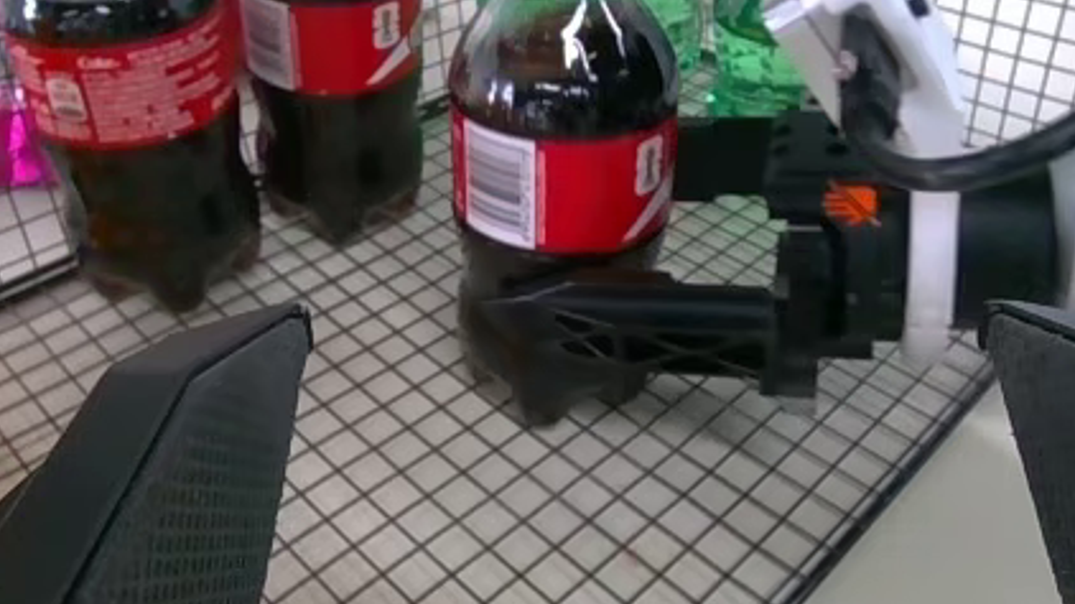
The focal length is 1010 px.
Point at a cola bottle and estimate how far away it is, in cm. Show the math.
Location: (123, 42)
Opposite edges: (19, 83), (222, 14)
Size in pixels = sqrt((222 - 19)^2 + (83 - 14)^2) = 214 px
Real size ≈ 5.9 cm
Depth = focal length * real size / size in pixels = 1010 * 5.9 / 214 = 27.8 cm
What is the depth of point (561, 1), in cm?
24.4
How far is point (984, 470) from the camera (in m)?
0.28
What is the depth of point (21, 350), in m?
0.32
